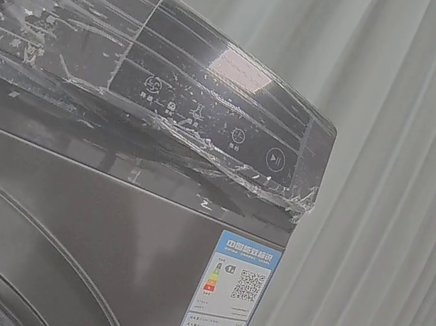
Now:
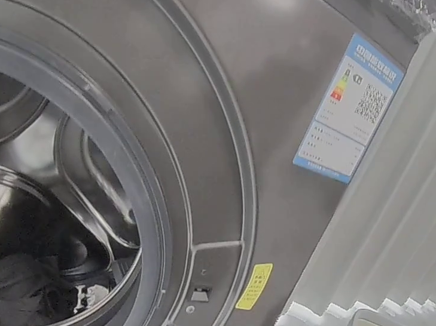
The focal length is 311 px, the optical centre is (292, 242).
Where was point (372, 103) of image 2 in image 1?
[250, 285]
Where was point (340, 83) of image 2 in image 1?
[211, 277]
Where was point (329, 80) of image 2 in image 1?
[200, 277]
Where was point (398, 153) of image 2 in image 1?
[326, 262]
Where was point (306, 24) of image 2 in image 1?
[172, 233]
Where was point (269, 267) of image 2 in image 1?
out of view
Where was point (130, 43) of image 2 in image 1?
[11, 262]
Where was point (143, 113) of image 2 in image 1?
[30, 316]
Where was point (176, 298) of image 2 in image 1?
out of view
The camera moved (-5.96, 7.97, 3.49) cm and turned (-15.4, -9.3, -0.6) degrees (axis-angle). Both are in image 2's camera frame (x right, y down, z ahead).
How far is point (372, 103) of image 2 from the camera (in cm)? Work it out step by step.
Match in image 1: (250, 285)
Lens distortion: too large to triangulate
Estimated depth: about 24.1 cm
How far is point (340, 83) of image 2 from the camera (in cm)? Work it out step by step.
Match in image 1: (211, 277)
Lens distortion: too large to triangulate
Estimated depth: about 21.6 cm
